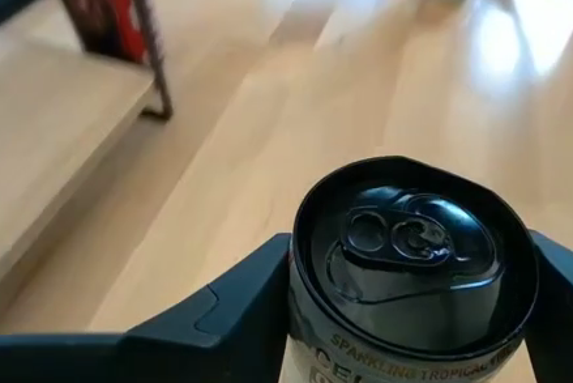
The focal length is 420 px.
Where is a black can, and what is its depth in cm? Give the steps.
Location: (414, 266)
Endpoints: (292, 280), (537, 289)
Apparent size = √((537 - 292)² + (289 - 280)²) = 245 px
Real size ≈ 4.8 cm
Distance from the camera = focal length × real size / apparent size = 420 × 4.8 / 245 = 8.2 cm
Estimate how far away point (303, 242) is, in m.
0.089
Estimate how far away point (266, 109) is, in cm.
37.6
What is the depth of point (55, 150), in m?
0.267
